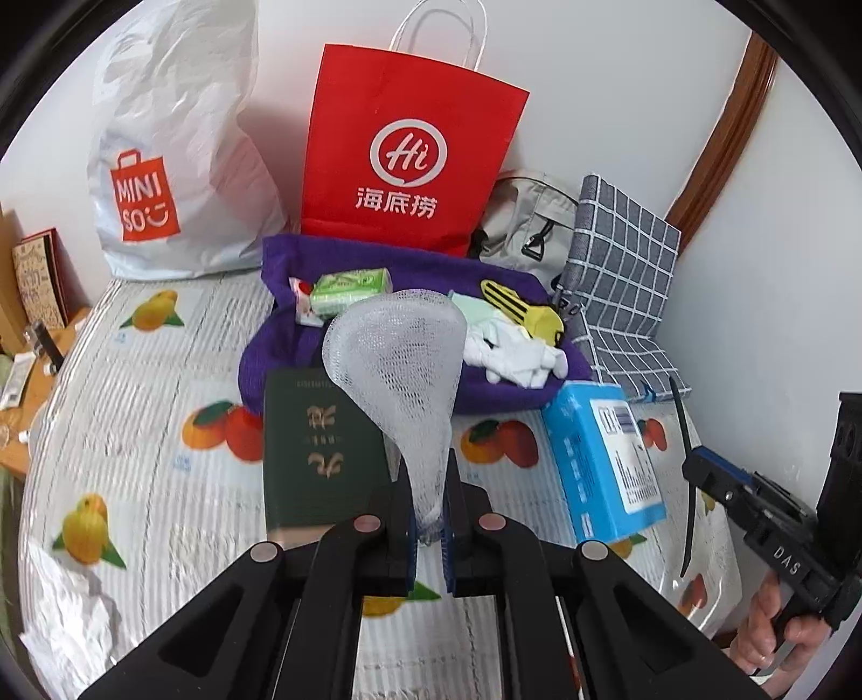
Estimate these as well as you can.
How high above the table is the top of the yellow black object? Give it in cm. about 7.5 cm
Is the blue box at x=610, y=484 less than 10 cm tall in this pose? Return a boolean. true
